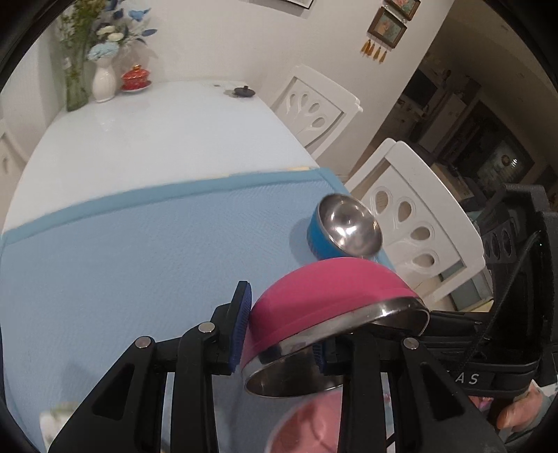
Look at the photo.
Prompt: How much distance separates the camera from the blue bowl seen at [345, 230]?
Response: I'd estimate 0.344 m.

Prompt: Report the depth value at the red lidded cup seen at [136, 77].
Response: The depth is 0.449 m.

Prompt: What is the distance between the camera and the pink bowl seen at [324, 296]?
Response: It's 0.089 m away.

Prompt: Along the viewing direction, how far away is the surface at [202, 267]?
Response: It's roughly 0.266 m from the lens.

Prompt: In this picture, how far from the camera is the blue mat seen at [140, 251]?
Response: I'd estimate 0.247 m.

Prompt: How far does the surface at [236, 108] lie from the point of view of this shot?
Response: Its depth is about 0.567 m.

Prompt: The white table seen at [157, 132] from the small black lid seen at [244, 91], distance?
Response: Just about 0.387 m.

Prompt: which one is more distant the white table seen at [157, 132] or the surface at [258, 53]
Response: The surface at [258, 53].

